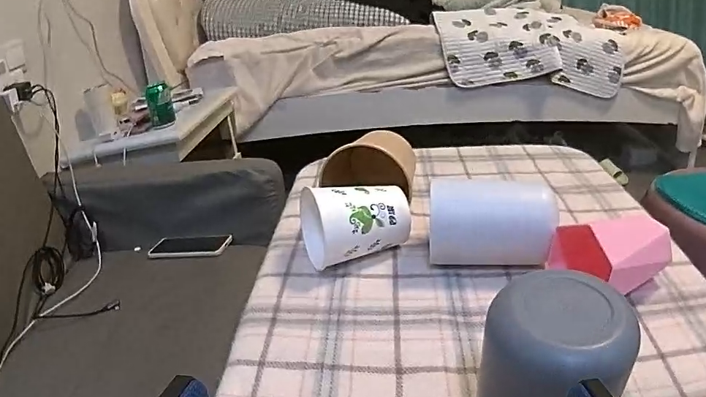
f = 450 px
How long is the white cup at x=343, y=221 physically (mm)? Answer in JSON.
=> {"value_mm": 96}
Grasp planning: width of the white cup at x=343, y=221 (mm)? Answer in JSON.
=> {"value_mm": 57}
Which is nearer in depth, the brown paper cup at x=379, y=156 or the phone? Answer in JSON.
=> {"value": "brown paper cup"}
